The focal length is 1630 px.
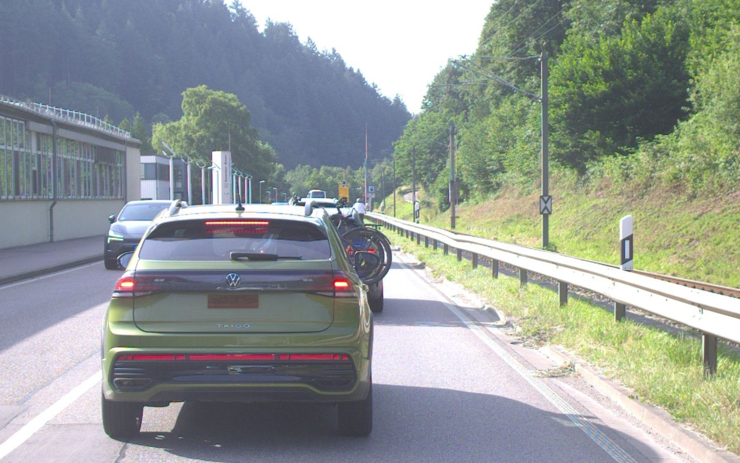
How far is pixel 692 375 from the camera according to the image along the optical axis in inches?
505

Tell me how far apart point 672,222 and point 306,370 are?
169 ft

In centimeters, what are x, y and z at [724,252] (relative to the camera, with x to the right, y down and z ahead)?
(989, 58, 4567)

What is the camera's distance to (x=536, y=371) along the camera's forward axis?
48.3 feet

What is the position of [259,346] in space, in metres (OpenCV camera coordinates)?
(-0.64, 0.67, 9.47)

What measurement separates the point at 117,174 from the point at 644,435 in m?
58.1

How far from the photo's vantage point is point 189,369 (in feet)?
30.6

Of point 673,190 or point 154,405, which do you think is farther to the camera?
point 673,190

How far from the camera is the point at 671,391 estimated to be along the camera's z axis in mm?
12100

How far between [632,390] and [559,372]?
1944 mm

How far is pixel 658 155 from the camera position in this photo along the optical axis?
7688 cm

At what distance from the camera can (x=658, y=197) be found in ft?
237

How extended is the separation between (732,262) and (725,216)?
9.90m

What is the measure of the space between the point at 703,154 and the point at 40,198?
1104 inches

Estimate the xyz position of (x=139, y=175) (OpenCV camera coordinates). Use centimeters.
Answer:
(-1047, -251, 7382)

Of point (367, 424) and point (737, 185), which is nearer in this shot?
point (367, 424)

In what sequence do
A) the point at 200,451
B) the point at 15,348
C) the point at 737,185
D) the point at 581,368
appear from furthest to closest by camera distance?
1. the point at 737,185
2. the point at 15,348
3. the point at 581,368
4. the point at 200,451

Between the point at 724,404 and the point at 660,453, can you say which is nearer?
the point at 660,453

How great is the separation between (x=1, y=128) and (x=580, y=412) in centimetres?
3440

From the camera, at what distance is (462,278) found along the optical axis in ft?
102

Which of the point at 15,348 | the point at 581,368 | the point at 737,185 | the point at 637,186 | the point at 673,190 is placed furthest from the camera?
the point at 637,186

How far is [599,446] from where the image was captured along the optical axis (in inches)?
408

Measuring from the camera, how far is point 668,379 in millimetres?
12503
